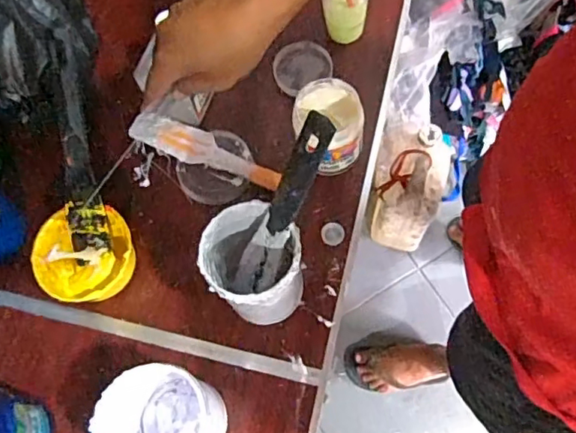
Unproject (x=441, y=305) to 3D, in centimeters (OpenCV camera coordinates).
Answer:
(36.6, 21.3, 134.2)

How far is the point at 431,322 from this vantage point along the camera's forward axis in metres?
1.328

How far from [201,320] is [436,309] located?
2.662 ft

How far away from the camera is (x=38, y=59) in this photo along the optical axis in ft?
2.134

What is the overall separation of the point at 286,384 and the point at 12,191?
1.329 ft

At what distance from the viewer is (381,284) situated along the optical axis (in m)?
1.369

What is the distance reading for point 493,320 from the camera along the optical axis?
51.6cm

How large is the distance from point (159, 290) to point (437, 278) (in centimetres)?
85.8

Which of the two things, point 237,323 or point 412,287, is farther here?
point 412,287

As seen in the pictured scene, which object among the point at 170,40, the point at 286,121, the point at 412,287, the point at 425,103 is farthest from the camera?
the point at 412,287

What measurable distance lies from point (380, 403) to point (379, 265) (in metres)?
0.324

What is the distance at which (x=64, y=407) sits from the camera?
0.650 metres

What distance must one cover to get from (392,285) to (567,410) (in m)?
0.885

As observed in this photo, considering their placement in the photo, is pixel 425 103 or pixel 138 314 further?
pixel 425 103

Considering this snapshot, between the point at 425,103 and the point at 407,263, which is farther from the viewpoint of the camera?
the point at 407,263

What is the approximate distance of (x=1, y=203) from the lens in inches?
25.56

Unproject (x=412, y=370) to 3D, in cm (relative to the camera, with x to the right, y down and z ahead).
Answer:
(27.4, 33.9, 123.9)

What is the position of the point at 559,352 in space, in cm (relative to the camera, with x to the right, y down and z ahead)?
(21.2, 10.6, 44.1)

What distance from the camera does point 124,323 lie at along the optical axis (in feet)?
2.198

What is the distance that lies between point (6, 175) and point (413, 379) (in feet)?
3.024

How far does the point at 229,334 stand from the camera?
0.670 meters

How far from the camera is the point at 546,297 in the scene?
1.307 ft

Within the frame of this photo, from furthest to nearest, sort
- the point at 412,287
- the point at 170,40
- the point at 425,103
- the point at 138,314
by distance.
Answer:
the point at 412,287 > the point at 425,103 > the point at 138,314 > the point at 170,40
